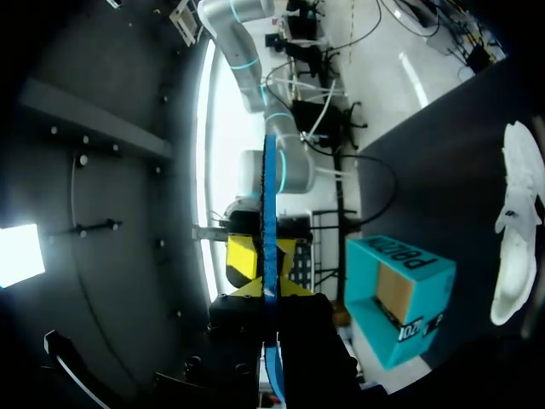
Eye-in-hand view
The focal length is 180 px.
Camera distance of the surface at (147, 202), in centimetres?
roughly 243 centimeters
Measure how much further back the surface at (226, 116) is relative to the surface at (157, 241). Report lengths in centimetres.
roughly 48 centimeters
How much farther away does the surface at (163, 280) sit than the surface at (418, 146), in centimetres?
roughly 221 centimeters
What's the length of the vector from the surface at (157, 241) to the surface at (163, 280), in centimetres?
roughly 71 centimeters
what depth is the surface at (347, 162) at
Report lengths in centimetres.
roughly 271 centimeters
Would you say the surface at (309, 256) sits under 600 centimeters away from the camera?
yes
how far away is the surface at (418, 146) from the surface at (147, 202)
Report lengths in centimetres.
roughly 323 centimeters
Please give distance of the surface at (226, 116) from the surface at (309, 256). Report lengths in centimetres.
roughly 301 centimeters
